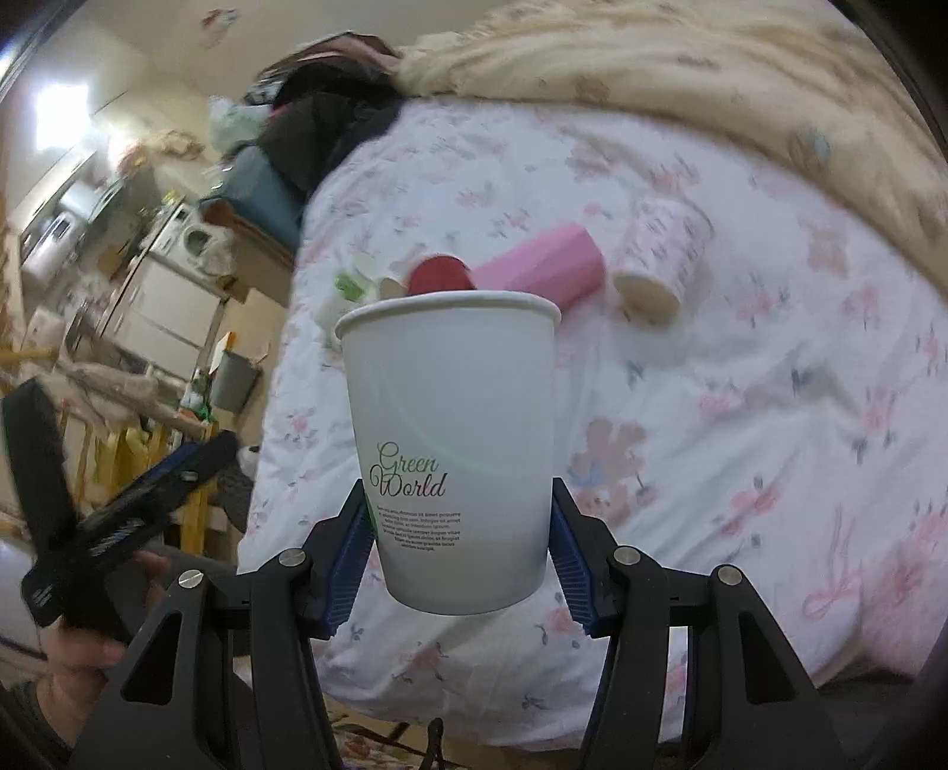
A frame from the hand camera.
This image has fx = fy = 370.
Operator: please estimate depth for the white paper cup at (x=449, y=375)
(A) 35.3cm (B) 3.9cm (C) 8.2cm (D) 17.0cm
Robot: (C) 8.2cm
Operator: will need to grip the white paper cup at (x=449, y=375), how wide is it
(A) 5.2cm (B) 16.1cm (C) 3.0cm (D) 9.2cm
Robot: (A) 5.2cm
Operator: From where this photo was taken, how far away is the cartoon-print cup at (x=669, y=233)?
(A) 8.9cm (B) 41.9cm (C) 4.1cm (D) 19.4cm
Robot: (D) 19.4cm
